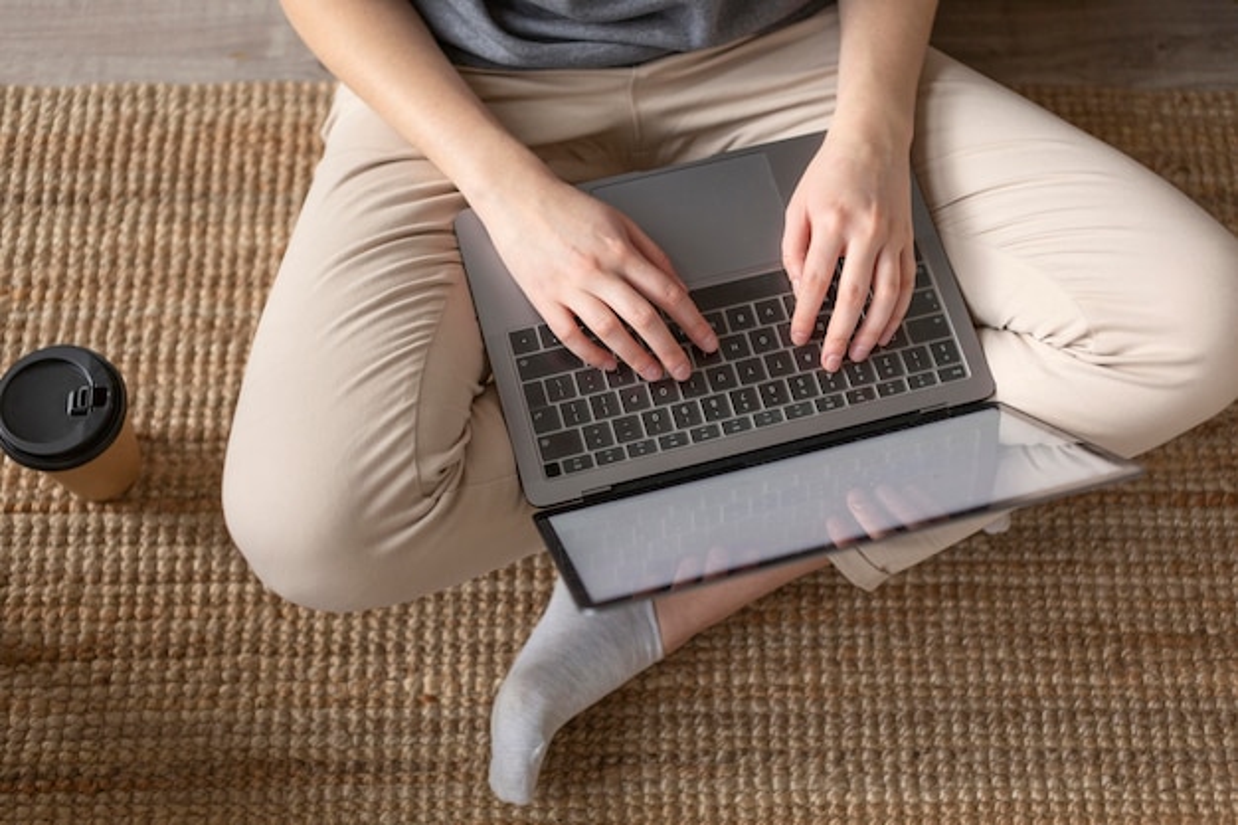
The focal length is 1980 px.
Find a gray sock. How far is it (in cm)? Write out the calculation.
Position in the image: (562, 681)
Edges: (491, 788), (635, 602)
Size in pixels = sqrt((635 - 491)^2 + (788 - 602)^2) = 235 px
Physical size: about 16.1 cm
Distance from the camera = focal length * physical size / size in pixels = 1980 * 16.1 / 235 = 135.7 cm
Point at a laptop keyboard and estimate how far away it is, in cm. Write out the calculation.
Position in the image: (720, 376)
Edges: (530, 412), (950, 337)
Size in pixels = sqrt((950 - 530)^2 + (412 - 337)^2) = 427 px
Physical size: about 26.0 cm
Distance from the camera = focal length * physical size / size in pixels = 1980 * 26.0 / 427 = 120.6 cm
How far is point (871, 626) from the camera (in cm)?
143.6
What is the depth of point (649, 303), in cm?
119.6
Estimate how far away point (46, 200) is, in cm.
152.4
